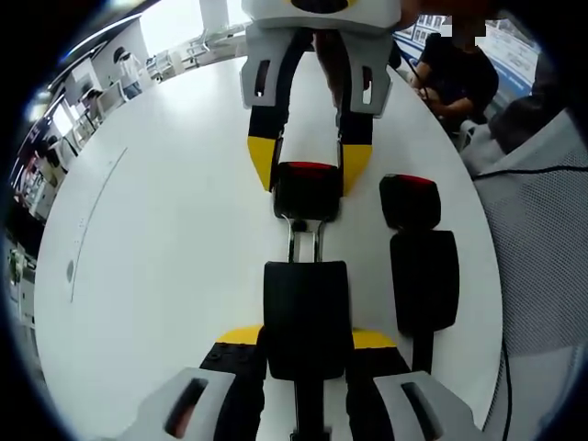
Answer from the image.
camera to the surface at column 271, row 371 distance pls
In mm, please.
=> 92
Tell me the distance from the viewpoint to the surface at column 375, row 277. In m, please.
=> 0.139
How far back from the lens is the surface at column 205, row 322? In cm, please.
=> 12.3
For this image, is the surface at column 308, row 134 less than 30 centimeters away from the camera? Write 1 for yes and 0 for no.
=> 1
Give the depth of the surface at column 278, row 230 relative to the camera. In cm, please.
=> 15.3
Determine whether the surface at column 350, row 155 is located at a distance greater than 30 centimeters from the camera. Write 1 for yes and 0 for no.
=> 0
